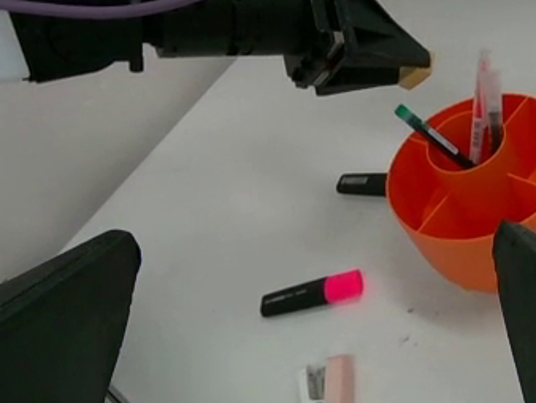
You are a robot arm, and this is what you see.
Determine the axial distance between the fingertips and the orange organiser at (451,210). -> About 7.5 inches along the axis.
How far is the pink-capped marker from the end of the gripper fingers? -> About 16.9 inches from the pink-capped marker.
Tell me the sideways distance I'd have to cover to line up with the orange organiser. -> 3.6 inches right, more or less.
